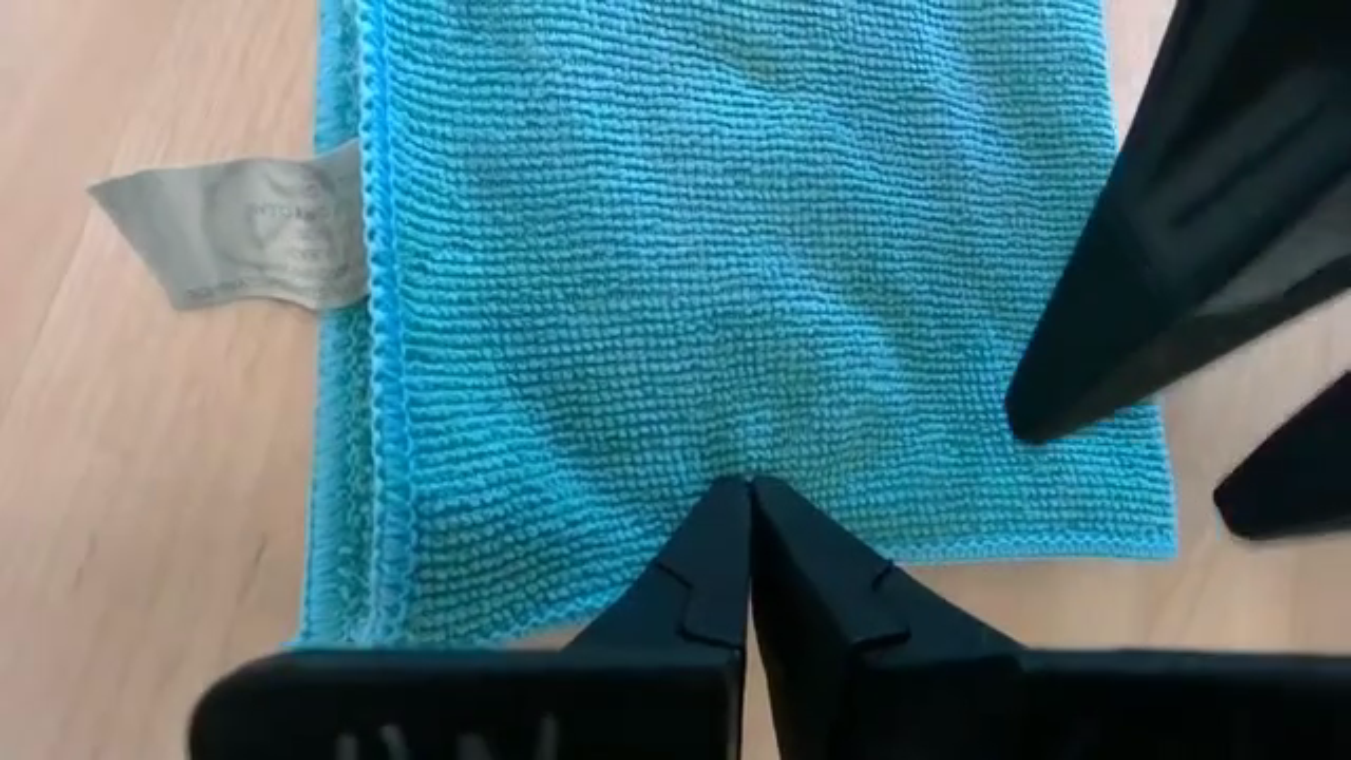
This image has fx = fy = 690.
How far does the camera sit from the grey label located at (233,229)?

9.3 centimetres from the camera.

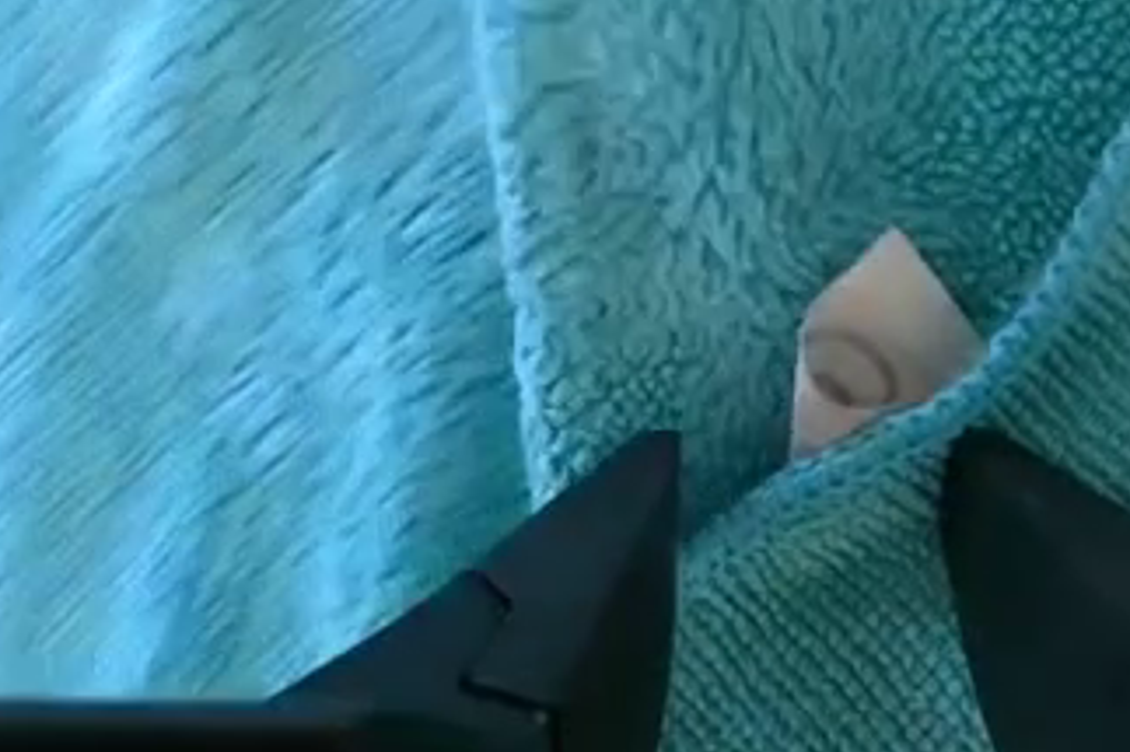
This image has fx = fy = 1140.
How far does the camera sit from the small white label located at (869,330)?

11.3 centimetres from the camera.

